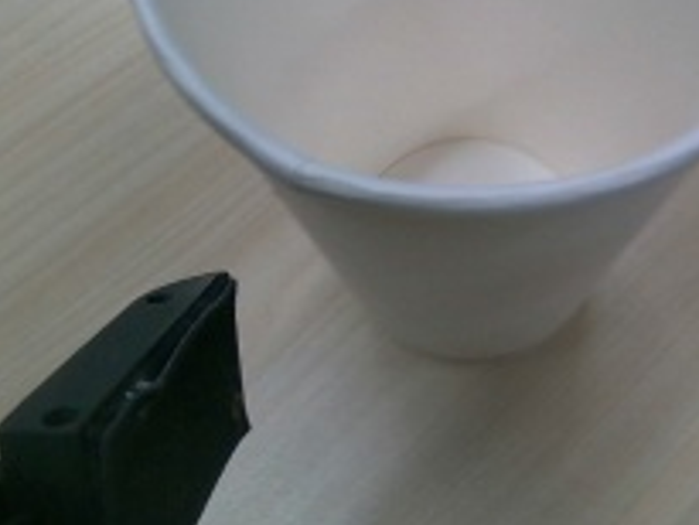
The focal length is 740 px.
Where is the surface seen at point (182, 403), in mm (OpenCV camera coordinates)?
(-18, 16, 84)

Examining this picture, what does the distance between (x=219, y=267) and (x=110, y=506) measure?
0.423 ft

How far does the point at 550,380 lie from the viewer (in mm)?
173

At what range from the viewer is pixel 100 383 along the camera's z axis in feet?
0.25

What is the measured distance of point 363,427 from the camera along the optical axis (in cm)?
17.5

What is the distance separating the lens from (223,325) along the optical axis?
9.6cm

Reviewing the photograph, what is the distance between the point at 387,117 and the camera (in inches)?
7.09

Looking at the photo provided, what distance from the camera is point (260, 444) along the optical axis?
0.18m

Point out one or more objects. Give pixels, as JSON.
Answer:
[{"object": "cup", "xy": [475, 63]}]

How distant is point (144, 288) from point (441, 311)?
0.09 meters

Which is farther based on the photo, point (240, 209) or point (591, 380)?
point (240, 209)

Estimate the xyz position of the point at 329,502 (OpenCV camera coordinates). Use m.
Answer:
(-0.004, 0.054, 0.169)

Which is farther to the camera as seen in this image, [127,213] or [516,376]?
[127,213]

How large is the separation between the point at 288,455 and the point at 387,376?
2.9 cm

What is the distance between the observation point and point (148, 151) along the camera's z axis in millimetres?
214

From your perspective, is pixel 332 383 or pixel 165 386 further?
pixel 332 383

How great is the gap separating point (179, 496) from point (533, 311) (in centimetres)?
8.0

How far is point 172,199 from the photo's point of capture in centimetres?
20.7
